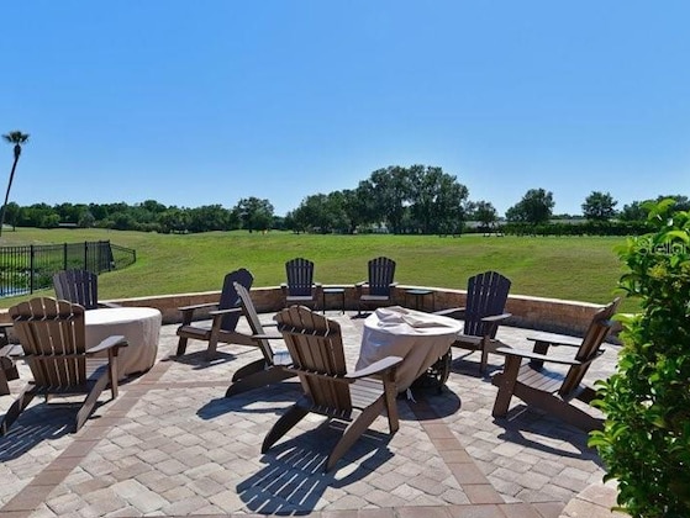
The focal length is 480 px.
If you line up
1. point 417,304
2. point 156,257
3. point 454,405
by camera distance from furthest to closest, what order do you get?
1. point 156,257
2. point 417,304
3. point 454,405

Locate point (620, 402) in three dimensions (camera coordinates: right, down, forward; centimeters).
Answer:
(89, 46, 159)

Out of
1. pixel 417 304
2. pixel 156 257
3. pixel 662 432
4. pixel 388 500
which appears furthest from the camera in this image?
pixel 156 257

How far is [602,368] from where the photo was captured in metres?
6.27

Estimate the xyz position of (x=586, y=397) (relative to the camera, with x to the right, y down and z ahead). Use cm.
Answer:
(218, 125, 446)

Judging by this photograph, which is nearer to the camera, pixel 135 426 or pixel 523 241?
pixel 135 426

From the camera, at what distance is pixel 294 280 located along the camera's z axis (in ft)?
32.4

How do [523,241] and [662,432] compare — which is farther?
[523,241]

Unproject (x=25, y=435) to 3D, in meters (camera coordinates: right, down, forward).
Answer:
(-2.64, 1.46, 3.99)

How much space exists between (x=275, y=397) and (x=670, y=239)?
4.26 m

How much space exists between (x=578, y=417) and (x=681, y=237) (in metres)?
3.11

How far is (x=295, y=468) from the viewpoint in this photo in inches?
138

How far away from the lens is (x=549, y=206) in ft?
246

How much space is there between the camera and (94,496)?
9.99 ft

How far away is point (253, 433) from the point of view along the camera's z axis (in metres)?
4.13

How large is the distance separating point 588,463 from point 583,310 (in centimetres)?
527

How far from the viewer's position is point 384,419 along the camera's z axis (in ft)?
14.6

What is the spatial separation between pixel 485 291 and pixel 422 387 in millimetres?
2011

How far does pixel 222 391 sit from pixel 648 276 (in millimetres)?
4587

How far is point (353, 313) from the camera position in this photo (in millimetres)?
10343

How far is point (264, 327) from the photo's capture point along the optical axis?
8.21 m

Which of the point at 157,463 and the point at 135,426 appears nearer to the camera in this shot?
the point at 157,463

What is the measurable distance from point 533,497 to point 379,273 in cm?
702
